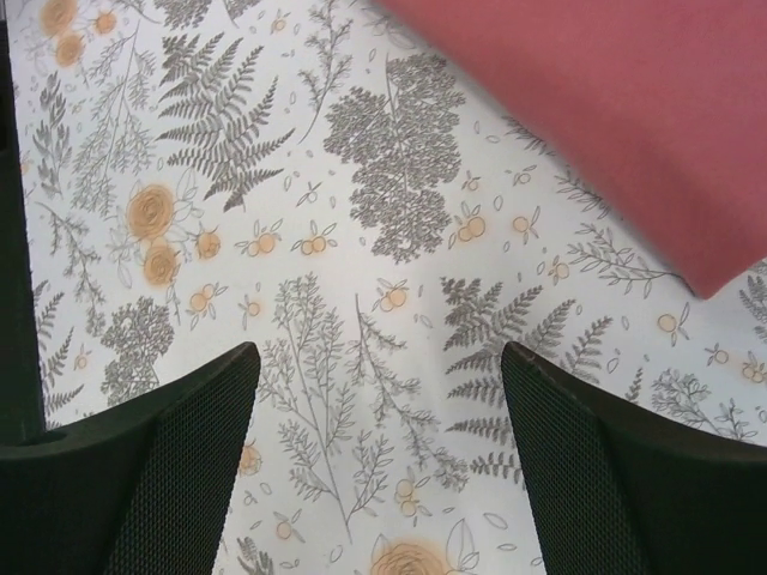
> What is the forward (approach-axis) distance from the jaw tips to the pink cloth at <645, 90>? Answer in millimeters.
132 mm
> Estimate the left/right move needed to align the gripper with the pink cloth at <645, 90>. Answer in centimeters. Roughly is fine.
right: 12 cm
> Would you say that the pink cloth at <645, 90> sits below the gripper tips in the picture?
no
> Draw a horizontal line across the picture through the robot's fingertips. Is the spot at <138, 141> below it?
no
